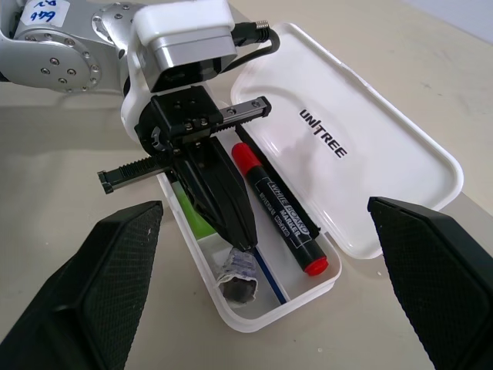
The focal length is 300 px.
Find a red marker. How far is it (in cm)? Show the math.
Position in the image: (279, 210)
Opposite edges: (239, 143), (321, 274)
Apparent size = √((321 − 239)² + (274 − 143)²) = 155 px
Actual size ≈ 12.4 cm
Depth = focal length × actual size ÷ apparent size = 300 × 12.4 ÷ 155 = 24.0 cm
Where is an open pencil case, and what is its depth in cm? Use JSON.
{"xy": [363, 154], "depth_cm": 20.9}
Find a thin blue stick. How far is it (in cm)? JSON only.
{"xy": [266, 272], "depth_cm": 20.4}
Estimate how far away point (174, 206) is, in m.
0.223
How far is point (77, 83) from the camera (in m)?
0.222
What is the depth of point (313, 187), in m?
0.232
